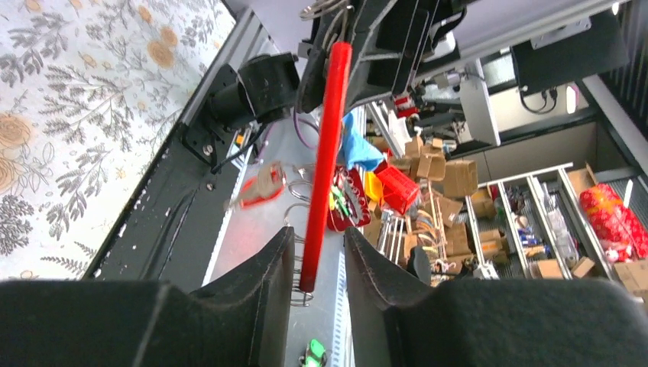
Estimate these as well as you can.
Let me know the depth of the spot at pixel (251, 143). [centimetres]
55.7 cm
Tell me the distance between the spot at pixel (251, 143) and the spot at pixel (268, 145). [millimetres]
71 mm
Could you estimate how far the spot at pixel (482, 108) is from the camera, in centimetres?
99.0 cm
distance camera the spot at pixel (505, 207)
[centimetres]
399.0 cm
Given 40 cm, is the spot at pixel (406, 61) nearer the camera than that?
yes
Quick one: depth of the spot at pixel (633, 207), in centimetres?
376.3 cm
